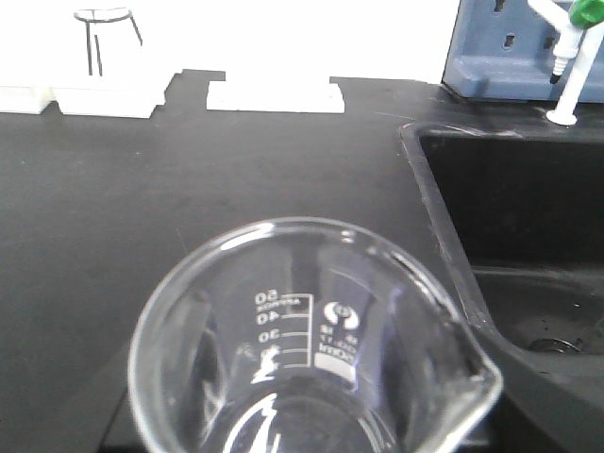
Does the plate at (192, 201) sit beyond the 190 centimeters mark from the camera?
plate not visible
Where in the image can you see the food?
no food in this image
